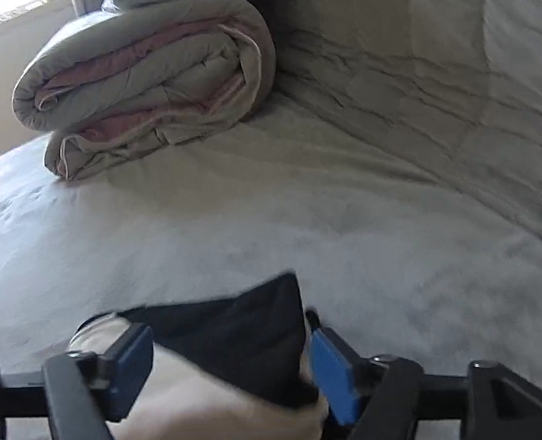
**Estimate how far from the lens point (x=286, y=393) is. Answer in inches.**
Around 9.2 in.

**Can you tell how far point (x=269, y=343) is from the camera in inches?**
Around 10.9 in.

**How far away does point (x=469, y=96) sit from the point where this was shot in inches?**
18.1 in, roughly.

**How far into the scene is point (x=440, y=435), counting from the camera in inches?**
That's 8.8 in.

**is point (x=156, y=228) nearer to camera compared to point (x=272, y=81)
True or false?**
true

**Calculate the distance from point (x=469, y=96) to point (x=286, y=393). Answer in inches.**
My estimate is 15.2 in.

**What distance is point (x=532, y=47) from the camera at in inches?**
It's about 14.1 in away.

